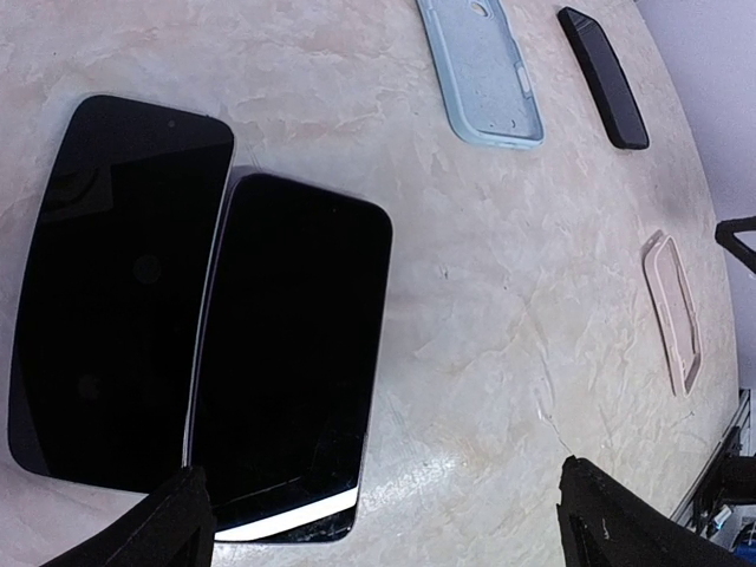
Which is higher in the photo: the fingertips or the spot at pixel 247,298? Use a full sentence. The spot at pixel 247,298 is higher in the photo.
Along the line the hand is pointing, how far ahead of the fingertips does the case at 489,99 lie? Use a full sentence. The forward offset of the case at 489,99 from the gripper's fingertips along the tool axis is 20.2 cm.
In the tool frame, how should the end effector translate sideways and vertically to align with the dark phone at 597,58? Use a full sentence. To center the dark phone at 597,58 on the tool axis, the gripper moves 20.7 cm to the right and 13.9 cm up.
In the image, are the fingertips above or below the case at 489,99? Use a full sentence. In the image, the fingertips are below the case at 489,99.
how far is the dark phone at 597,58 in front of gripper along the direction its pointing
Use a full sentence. Counting only the direction the gripper points, the dark phone at 597,58 is ahead of the jaw tips by 31.7 cm.
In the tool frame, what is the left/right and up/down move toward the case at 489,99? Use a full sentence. Relative to where the gripper currently aims, the case at 489,99 lies 6.9 cm to the right and 8.6 cm up.
